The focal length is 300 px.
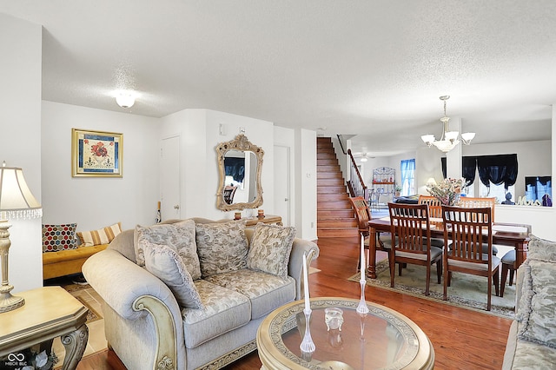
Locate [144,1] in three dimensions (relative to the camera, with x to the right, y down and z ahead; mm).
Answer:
(-787, -1084, 1783)

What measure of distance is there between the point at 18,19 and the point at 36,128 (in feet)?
2.32

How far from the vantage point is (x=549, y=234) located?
14.7 feet

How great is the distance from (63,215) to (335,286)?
3774 mm

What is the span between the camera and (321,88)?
349 centimetres

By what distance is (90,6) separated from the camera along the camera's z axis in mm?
1844

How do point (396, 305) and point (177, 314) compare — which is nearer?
point (177, 314)

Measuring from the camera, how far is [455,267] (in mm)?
3227

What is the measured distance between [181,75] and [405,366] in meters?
3.01

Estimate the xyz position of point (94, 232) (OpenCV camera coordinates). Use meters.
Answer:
(-2.60, 0.67, 4.28)

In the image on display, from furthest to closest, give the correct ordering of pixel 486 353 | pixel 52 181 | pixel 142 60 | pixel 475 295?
1. pixel 52 181
2. pixel 475 295
3. pixel 142 60
4. pixel 486 353

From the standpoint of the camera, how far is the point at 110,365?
2.15 m

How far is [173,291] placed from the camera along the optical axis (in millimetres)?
1920

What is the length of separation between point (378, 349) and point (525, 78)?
3.29 metres

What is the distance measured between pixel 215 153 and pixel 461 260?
135 inches

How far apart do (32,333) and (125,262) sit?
62 centimetres

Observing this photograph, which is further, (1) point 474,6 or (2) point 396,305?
(2) point 396,305

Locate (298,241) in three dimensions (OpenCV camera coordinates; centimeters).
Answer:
(19, 53, 279)

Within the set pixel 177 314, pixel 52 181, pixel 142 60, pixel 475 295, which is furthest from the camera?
pixel 52 181

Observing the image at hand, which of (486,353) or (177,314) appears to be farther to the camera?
(486,353)

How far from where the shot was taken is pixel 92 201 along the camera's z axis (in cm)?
440

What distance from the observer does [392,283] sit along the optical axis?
3617 mm

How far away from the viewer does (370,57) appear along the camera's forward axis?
2.63 metres
